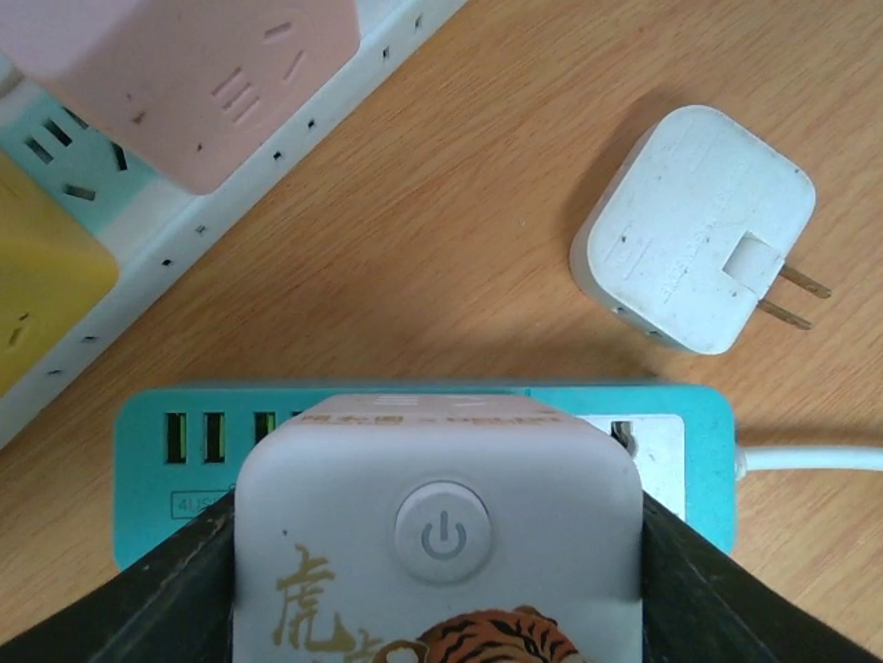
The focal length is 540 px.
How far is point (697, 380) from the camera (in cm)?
17.2
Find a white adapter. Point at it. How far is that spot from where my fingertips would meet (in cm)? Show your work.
Where the fingertips would meet: at (440, 518), depth: about 9.5 cm
White adapter: at (682, 247), depth: about 15.6 cm
Forward = object depth - fingertip depth = 15.6 - 9.5 = 6.1 cm
Right of the fingertips: about 7.1 cm
Down from the fingertips: about -5.7 cm
Total distance = sqrt(forward^2 + right^2 + down^2) = sqrt(6.1^2 + 7.1^2 + (-5.7)^2) = 11.0 cm
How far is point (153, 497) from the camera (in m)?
0.132
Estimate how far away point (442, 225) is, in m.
0.168
